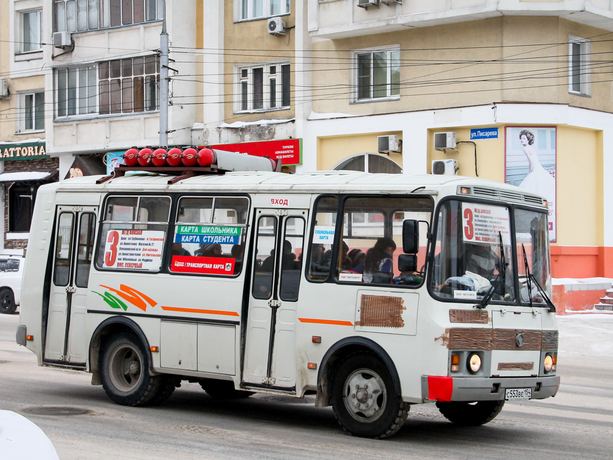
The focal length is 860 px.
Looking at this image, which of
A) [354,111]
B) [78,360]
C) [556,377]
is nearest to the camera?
[556,377]

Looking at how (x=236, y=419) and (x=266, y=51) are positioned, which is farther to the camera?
(x=266, y=51)

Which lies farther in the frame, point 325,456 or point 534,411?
point 534,411

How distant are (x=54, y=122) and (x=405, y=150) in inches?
562

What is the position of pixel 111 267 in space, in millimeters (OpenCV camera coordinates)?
(-2290, 440, 10115)

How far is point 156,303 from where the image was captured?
9637mm

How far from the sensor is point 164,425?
8.80 meters

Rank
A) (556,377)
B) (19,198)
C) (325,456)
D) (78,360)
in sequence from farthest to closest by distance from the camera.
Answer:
(19,198) → (78,360) → (556,377) → (325,456)

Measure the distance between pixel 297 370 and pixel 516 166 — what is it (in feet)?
53.7

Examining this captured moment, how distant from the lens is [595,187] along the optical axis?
24574mm

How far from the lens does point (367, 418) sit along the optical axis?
26.7ft

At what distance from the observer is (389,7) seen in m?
24.2

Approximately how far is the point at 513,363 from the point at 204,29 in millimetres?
22516

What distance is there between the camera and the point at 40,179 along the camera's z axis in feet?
110

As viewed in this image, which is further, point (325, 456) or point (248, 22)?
point (248, 22)

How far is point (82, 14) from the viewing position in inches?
1222

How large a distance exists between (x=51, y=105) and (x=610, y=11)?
66.2ft

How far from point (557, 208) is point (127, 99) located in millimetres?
14929

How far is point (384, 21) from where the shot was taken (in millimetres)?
24182

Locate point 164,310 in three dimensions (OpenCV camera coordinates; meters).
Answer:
(-1.58, 0.89, 9.56)

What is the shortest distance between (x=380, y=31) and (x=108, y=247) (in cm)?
1656

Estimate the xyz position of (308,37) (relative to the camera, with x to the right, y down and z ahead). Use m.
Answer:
(0.05, -5.92, 26.53)

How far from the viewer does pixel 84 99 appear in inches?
1219
